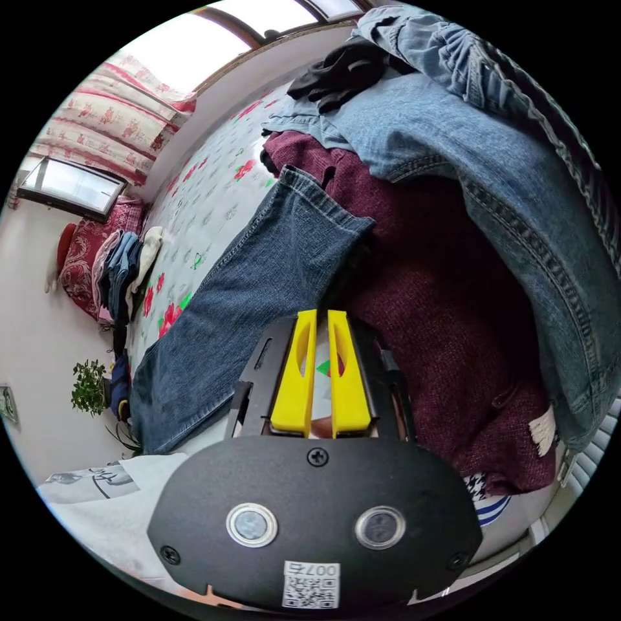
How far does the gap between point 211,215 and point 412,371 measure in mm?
606

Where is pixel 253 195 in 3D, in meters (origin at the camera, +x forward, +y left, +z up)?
(0.362, 0.137, 0.287)

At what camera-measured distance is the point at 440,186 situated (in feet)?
0.33

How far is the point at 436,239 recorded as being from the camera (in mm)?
126

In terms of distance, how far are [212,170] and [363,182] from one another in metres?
0.80

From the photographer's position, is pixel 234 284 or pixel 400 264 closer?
pixel 400 264

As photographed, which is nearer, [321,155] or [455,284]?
[455,284]

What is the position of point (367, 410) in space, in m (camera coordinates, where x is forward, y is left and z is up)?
(0.063, -0.022, -0.036)

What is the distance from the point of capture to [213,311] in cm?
31.6

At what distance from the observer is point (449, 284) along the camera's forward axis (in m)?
0.13

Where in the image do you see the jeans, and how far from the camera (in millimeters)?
(258, 278), 279 millimeters

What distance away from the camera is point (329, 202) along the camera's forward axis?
7.67 inches

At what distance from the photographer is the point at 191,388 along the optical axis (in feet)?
1.09

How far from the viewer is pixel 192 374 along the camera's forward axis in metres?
0.34

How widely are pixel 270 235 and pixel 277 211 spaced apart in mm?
42

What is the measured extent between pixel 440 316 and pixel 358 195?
0.527 ft

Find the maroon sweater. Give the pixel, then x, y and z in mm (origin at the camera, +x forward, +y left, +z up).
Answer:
[440,311], at (132, -109, 4)

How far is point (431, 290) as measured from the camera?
0.14m

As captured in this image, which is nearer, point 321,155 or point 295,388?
point 295,388
